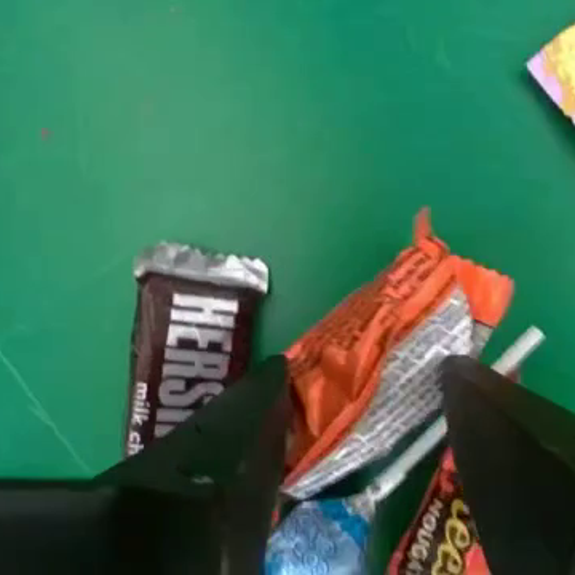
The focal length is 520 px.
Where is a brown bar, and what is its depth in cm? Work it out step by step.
Pixel: (186, 347)
Opposite edges: (131, 348), (250, 355)
Size in the image = sqrt((250 - 131)^2 + (355 - 348)^2) = 119 px
Actual size ≈ 2.7 cm
Depth = focal length * actual size / size in the image = 520 * 2.7 / 119 = 11.8 cm
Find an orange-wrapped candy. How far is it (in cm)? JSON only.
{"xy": [385, 371], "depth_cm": 10.7}
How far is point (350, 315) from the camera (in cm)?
11.1
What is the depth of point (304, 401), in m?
0.108
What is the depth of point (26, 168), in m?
0.131
